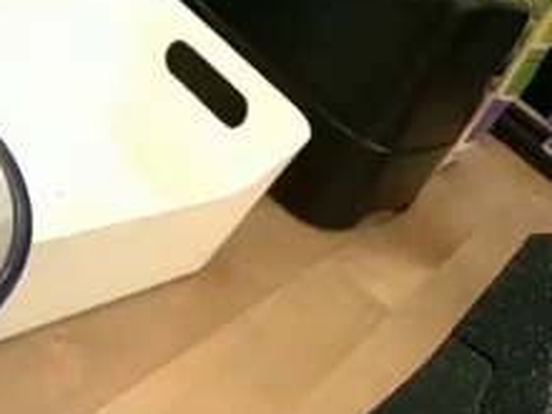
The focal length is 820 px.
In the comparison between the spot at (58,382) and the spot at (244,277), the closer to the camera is the spot at (58,382).
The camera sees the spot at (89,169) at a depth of 16 inches.
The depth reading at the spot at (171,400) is 13 inches.
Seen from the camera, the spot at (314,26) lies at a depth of 18 inches.
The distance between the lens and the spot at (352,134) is 18 inches.
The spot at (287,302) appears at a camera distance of 16 inches.
